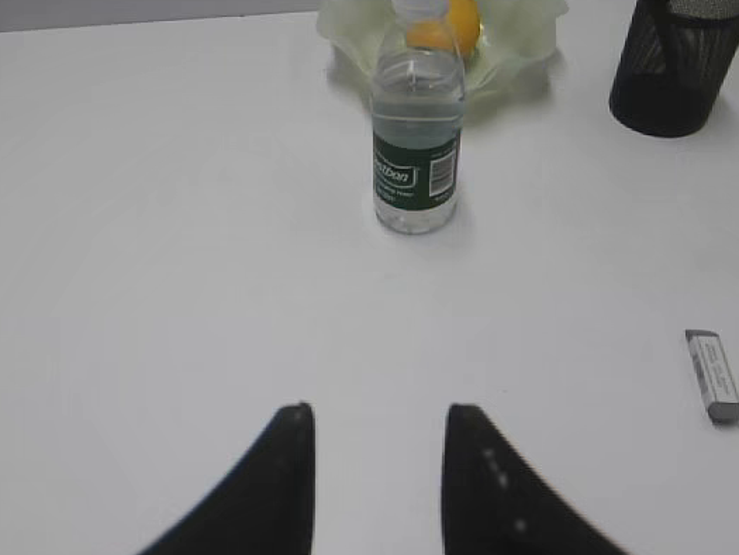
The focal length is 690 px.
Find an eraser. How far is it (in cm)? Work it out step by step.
Pixel: (707, 351)
Opposite edges: (700, 330), (728, 423)
Size in the image = sqrt((728 - 700)**2 + (423 - 330)**2) = 97 px
Actual size ~ 5.7 cm
Distance = focal length * actual size / size in the image = 690 * 5.7 / 97 = 40.5 cm
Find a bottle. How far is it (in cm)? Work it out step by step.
Pixel: (420, 75)
Opposite edges: (372, 98), (463, 98)
Size in the image = 463 - 372 = 91 px
Actual size ~ 5.5 cm
Distance = focal length * actual size / size in the image = 690 * 5.5 / 91 = 41.7 cm
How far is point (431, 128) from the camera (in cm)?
41.8
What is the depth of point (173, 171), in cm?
53.5
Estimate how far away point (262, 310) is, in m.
0.442
